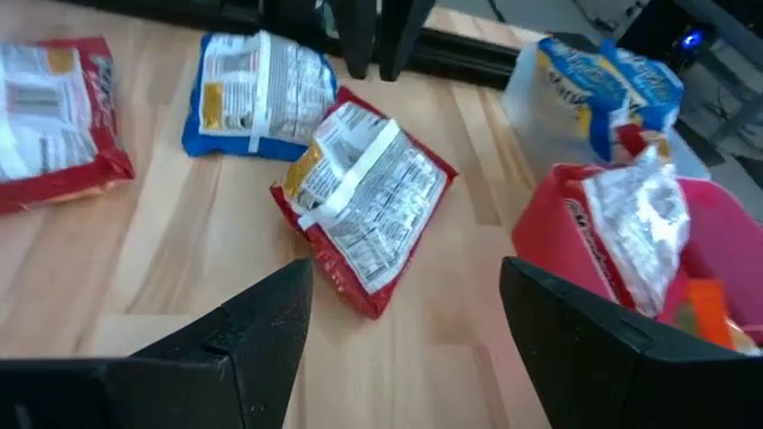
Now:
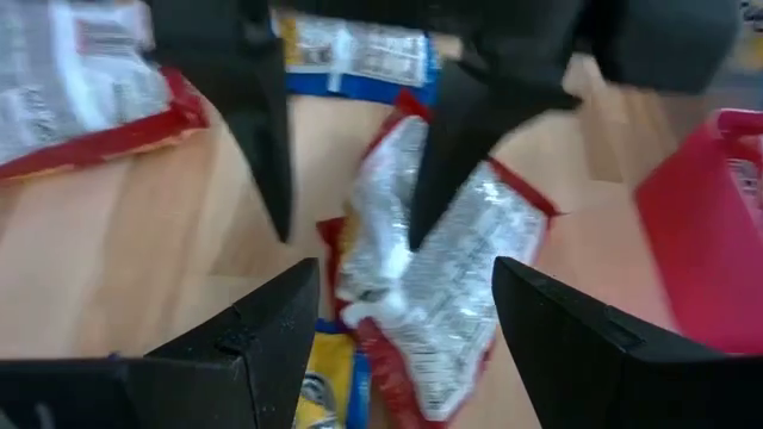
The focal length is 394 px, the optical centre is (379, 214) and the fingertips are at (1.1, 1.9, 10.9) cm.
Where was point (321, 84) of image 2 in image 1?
[241, 145]
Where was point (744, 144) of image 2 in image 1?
[570, 187]
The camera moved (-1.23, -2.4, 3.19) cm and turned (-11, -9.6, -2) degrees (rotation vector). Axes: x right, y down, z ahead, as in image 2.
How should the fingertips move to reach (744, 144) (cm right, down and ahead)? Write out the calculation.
Same point in image 1: (570, 187)
Lens distortion: small
Without the rotation = (570, 187) rotated by (11, 9.6, 2) degrees = (671, 111)
Disparity in x = 671 - 744 = -73 px
Pixels from centre = 671 - 379 = 292 px
Depth = (focal length · move right - pixels from centre · move ahead) / disparity = (394 · (-1.23) - 292 · 3.19) / (-73) = (-484.62 - 931.48) / (-73) = -1416.1 / (-73) = 19.4 cm
Right of the camera ≈ 18.3 cm
Down from the camera ≈ -3.5 cm
Offset = (right, down, depth) - fingertips = (18.3, -3.5, 19.4) - (1.1, 1.9, 10.9) = (17.2, -5.4, 8.5) cm
Would closing now pinch that exact spot? no
